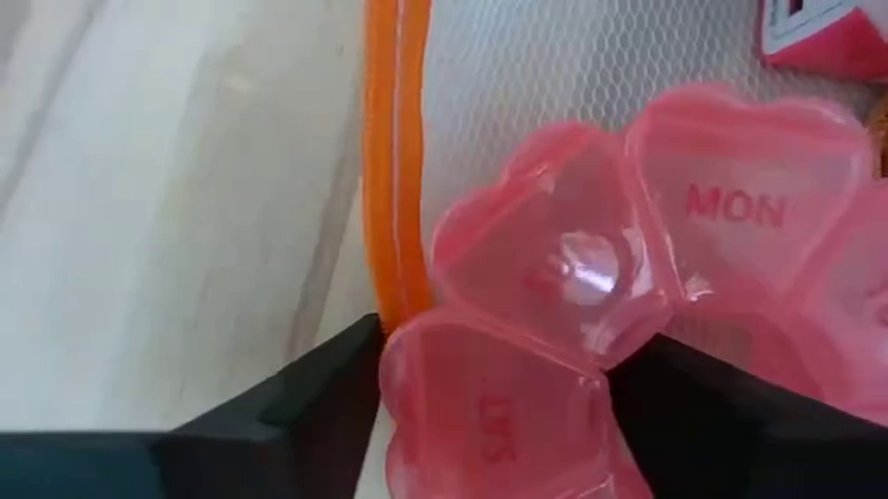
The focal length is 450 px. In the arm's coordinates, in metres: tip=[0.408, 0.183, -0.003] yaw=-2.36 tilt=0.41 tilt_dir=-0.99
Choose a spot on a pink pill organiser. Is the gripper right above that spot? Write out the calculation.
Pink pill organiser: at (569, 291)
Where the gripper would land: (491, 328)
Error right in the image ≈ 0.010 m
Error up in the image ≈ 0.010 m
Image right, in the arm's axes = (cos(yaw), sin(yaw)) = (cos(-2.36), sin(-2.36)) = (-0.710, -0.704)
Image up, in the arm's axes = (-sin(yaw), cos(yaw)) = (0.704, -0.710)
Move = error right × image right + error up × image up = 0.010 × (-0.710, -0.704) + 0.010 × (0.704, -0.710) = (0.000, -0.014) m
Target = tip + move = (0.408, 0.183) + (0.000, -0.014) = (0.408, 0.169) m
Distance to move = √(0.000² + (-0.014)²) = 0.014 m
Lined up (within 0.02 m)? 0.014 < 0.02, so yes
